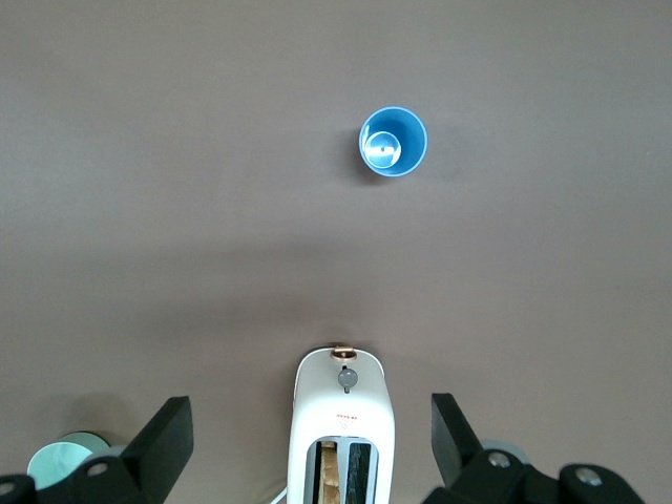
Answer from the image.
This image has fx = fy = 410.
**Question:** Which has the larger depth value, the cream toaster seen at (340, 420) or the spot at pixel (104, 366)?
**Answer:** spot at pixel (104, 366)

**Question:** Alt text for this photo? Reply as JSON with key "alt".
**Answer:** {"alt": "A blue cup and a white toaster on a plain grey surface, with black gripper fingers at the bottom"}

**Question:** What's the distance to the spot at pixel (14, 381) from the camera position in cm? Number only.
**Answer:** 64.3

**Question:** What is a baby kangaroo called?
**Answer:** A joey

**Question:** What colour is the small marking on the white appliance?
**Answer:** Red

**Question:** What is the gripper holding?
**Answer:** Nothing

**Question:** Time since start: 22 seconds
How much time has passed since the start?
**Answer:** 22 seconds

